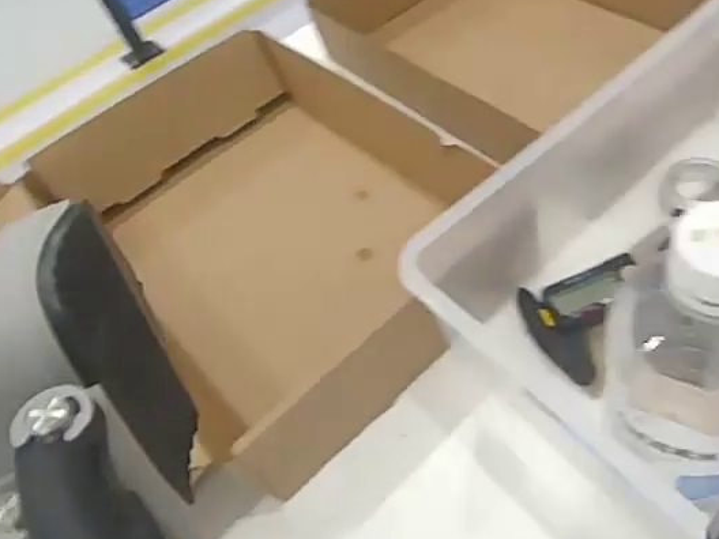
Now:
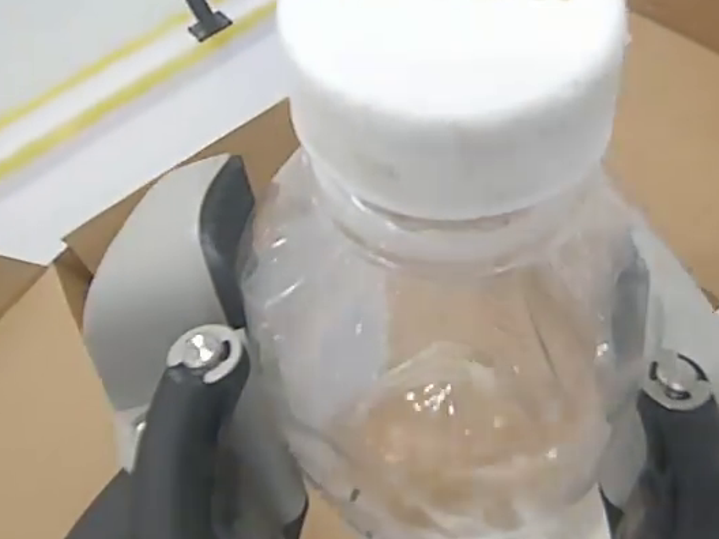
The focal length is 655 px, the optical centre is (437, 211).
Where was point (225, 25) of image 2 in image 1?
[157, 53]
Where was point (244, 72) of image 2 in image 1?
hidden
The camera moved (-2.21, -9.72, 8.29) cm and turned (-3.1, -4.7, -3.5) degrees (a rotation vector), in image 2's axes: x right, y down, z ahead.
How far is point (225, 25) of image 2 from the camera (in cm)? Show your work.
Same point in image 1: (157, 53)
Lens distortion: small
Without the rotation = (157, 53) rotated by (3.1, 4.7, 3.5) degrees = (226, 5)
Disparity in y = 5 - 25 = -20 px
Pixels from centre = 5 - 211 = -206 px
Depth = (focal length * move down - pixels from centre * move ahead) / disparity = (655 * (-9.72) - (-206) * 8.29) / (-20) = (-6366.6 - (-1707.74)) / (-20) = -4658.86 / (-20) = 232.9 cm
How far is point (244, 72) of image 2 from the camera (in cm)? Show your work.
Same point in image 1: hidden, so can't triangulate
Estimated depth ~ 208.6 cm
